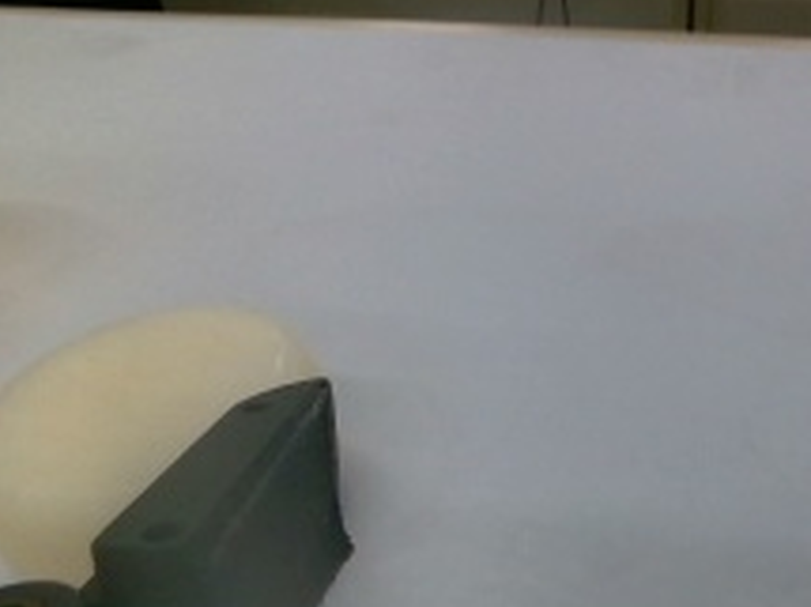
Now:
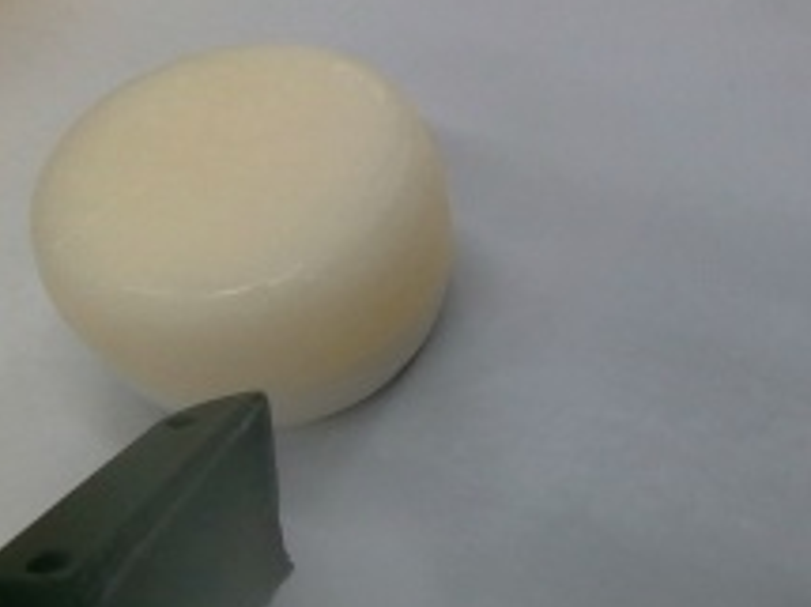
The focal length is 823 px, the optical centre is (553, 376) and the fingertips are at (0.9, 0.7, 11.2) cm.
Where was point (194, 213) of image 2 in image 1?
[114, 429]
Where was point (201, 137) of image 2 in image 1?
[123, 375]
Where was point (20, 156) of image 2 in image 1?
out of view
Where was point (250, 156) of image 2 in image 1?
[164, 383]
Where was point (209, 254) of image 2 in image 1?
[127, 457]
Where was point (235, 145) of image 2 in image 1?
[152, 377]
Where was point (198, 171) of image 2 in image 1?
[119, 399]
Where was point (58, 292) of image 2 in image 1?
out of view
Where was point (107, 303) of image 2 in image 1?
[35, 509]
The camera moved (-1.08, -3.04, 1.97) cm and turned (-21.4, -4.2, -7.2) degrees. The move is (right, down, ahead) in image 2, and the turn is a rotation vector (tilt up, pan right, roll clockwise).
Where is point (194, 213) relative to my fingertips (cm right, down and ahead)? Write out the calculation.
In image 1: (114, 429)
Lens distortion: small
Corrected for the turn = (114, 429) rotated by (21.4, 4.2, 7.2) degrees = (182, 63)
Shift in y = 63 − 213 = -150 px
Pixels from centre = 63 − 376 = -313 px
Depth = (focal length × move down − pixels from centre × move ahead) / shift = (823 × (-3.04) − (-313) × 1.97) / (-150) = (-2501.92 − (-616.61)) / (-150) = -1885.31 / (-150) = 12.6 cm
Right of the camera = (x − centre x) × depth / focal length = (194 − 553) × 12.6 / 823 = -5.5 cm
Down from the camera = (y − centre y) × depth / focal length = (213 − 376) × 12.6 / 823 = -2.5 cm
Offset = (right, down, depth) − fingertips = (-5.5, -2.5, 12.6) − (0.9, 0.7, 11.2) = (-6.4, -3.2, 1.4) cm
Would the fingertips close on that exact spot? no
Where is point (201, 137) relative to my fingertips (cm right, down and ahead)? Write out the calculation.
In image 1: (123, 375)
Lens distortion: small
Corrected for the turn = (123, 375) rotated by (21.4, 4.2, 7.2) degrees = (188, 4)
Shift in y = 4 − 137 = -133 px
Pixels from centre = 4 − 376 = -372 px
Depth = (focal length × move down − pixels from centre × move ahead) / shift = (823 × (-3.04) − (-372) × 1.97) / (-133) = (-2501.92 − (-732.84)) / (-133) = -1769.08 / (-133) = 13.3 cm
Right of the camera = (x − centre x) × depth / focal length = (201 − 553) × 13.3 / 823 = -5.7 cm
Down from the camera = (y − centre y) × depth / focal length = (137 − 376) × 13.3 / 823 = -3.9 cm
Offset = (right, down, depth) − fingertips = (-5.7, -3.9, 13.3) − (0.9, 0.7, 11.2) = (-6.6, -4.6, 2.1) cm
Would the fingertips close on that exact spot? no
